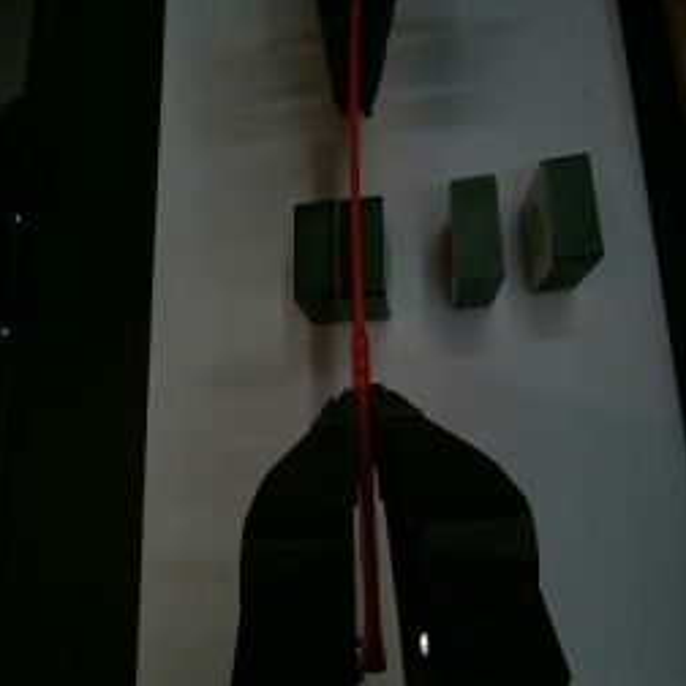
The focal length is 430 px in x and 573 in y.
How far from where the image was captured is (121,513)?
221mm

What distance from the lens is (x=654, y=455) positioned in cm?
18.6

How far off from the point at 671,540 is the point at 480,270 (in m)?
0.12

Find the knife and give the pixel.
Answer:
(355, 295)

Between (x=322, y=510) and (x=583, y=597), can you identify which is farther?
(x=583, y=597)

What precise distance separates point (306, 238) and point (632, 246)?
0.15m

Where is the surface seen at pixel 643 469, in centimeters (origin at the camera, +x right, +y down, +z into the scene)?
(13.3, 4.2, 18.6)

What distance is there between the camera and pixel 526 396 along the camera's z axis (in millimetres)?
198

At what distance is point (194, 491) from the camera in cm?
22.0

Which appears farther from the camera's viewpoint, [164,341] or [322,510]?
[164,341]

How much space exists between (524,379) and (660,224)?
8.4 cm

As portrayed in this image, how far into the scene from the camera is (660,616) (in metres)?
0.18

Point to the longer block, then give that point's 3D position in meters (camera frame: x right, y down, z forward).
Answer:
(344,259), at (0.001, -0.027, 0.185)

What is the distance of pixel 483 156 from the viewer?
8.65 inches

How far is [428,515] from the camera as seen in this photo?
73mm

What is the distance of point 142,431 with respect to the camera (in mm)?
228

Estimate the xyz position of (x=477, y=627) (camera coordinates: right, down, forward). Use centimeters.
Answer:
(2.1, 3.4, 6.7)

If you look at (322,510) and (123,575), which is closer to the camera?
(322,510)

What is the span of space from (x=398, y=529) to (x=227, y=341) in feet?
0.48
